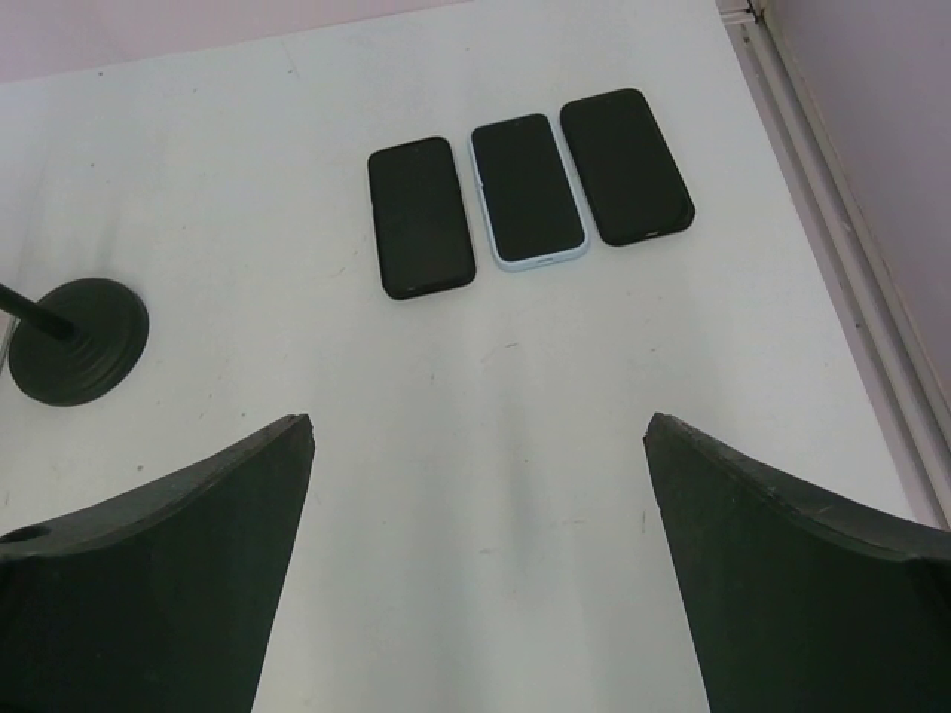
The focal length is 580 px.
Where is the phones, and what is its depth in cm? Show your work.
Position in the image: (528, 190)
Edge pixels: (484, 199), (566, 176)
Size in the image = √((566 - 484)² + (199 - 176)²) = 85 px
Real size ≈ 6.9 cm
Depth = focal length × real size / size in the image = 580 × 6.9 / 85 = 47.1 cm
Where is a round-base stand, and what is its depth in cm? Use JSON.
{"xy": [78, 342], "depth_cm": 45.7}
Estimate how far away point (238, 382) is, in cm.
44.7
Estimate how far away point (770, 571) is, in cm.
8.5
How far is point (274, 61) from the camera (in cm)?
58.4
